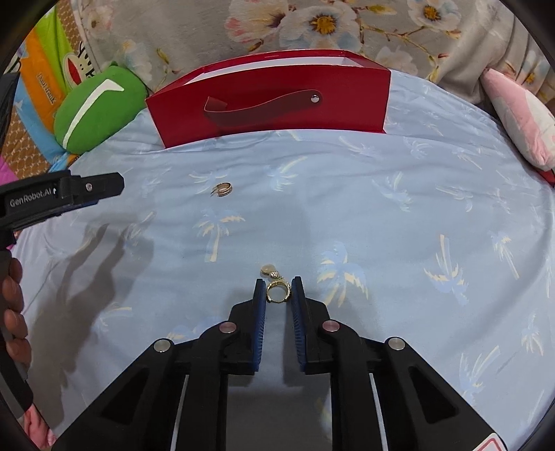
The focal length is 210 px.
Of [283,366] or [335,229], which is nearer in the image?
[283,366]

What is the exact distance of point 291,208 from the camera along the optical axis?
169mm

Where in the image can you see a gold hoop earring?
(278, 293)

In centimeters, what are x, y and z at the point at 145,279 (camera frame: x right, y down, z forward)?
(-10.2, 3.5, 14.0)

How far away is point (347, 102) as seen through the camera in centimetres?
21.7

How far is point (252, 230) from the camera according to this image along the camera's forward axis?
0.16m

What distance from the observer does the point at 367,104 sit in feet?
0.70

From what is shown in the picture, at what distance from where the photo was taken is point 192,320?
11.9 centimetres

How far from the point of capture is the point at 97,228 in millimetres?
188

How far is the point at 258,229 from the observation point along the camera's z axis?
15.8 cm

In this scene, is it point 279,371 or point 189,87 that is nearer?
point 279,371

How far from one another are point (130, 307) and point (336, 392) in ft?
0.48

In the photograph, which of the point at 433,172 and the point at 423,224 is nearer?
the point at 423,224

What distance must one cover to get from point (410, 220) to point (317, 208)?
77mm

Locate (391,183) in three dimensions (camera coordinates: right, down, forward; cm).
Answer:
(10.4, -4.6, 17.6)

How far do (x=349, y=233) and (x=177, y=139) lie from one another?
0.27m

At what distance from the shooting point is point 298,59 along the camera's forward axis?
1.124 ft

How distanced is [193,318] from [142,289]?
0.172 feet
